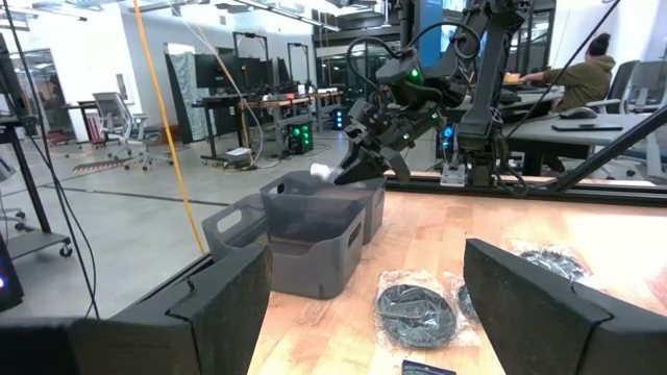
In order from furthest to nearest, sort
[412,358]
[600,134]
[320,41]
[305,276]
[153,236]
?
[320,41]
[153,236]
[600,134]
[305,276]
[412,358]

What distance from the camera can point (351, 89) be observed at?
518.3 cm

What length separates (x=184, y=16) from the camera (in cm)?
484.3

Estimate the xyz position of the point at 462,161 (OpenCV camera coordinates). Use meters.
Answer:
(0.287, -0.067, 0.767)

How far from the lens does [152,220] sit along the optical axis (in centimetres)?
270.4

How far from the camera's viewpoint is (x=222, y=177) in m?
3.650

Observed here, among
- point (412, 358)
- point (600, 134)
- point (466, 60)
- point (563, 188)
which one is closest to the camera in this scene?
point (412, 358)

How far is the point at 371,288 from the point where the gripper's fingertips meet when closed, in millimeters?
336

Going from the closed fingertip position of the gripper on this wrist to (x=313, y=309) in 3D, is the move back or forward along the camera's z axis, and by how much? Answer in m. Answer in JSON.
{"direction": "forward", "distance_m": 0.281}

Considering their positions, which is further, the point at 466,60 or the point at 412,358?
the point at 466,60

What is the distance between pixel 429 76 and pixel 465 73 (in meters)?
0.067

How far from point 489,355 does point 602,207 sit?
0.493m

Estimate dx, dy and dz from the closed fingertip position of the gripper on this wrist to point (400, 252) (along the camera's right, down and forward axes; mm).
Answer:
(87, 73, 399)

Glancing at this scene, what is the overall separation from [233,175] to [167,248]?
1.588m

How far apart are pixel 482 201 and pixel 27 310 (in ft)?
7.304

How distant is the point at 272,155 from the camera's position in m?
4.511

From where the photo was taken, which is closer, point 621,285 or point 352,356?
point 352,356

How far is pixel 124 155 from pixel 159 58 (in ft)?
4.748

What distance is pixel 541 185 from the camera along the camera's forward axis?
27.51 inches

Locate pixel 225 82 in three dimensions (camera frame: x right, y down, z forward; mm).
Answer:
(-1370, -1343, 4162)

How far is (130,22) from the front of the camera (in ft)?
15.374

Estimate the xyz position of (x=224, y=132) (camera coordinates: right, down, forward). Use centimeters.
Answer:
(-151.5, -79.3, 457.0)

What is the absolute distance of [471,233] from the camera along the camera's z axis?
55.2 centimetres

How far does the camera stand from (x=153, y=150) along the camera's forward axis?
478.2cm

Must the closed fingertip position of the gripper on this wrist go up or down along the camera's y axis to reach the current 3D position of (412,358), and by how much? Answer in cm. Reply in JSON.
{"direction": "down", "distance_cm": 13.8}

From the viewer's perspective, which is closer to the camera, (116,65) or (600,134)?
(600,134)

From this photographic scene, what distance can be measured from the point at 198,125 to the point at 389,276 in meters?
4.660
